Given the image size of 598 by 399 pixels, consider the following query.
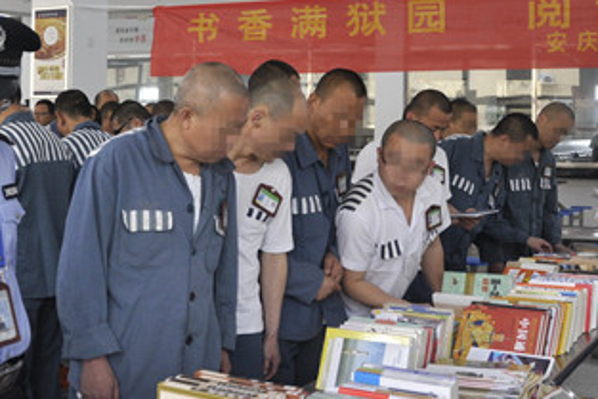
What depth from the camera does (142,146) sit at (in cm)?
224

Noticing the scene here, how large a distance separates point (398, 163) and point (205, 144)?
36.2 inches

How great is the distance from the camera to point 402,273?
122 inches

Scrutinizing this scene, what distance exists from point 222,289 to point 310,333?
646mm

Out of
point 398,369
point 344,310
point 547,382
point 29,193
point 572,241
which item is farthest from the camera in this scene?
point 572,241

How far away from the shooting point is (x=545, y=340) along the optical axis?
284cm

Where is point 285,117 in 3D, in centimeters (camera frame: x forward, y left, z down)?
(252, 4, -25)

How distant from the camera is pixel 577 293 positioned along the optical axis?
3.09 m

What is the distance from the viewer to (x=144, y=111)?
18.4 feet

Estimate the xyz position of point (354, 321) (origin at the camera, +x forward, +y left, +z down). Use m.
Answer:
(2.30, -0.15, 0.33)

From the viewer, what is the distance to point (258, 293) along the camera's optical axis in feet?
9.06

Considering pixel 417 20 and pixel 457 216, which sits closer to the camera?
pixel 457 216

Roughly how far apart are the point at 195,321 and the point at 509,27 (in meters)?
4.68

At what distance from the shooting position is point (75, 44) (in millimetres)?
6415

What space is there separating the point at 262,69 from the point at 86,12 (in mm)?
3881

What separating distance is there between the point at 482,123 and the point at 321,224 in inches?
316

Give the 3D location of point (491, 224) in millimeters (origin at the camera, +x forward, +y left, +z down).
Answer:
(4847, -1109, 142)

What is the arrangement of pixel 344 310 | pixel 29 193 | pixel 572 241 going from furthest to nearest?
pixel 572 241
pixel 29 193
pixel 344 310

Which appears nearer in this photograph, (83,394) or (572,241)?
(83,394)

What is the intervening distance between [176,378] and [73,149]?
263 centimetres

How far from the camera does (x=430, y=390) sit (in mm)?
1863

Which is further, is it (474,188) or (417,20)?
(417,20)

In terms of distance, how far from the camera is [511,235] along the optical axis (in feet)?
15.9
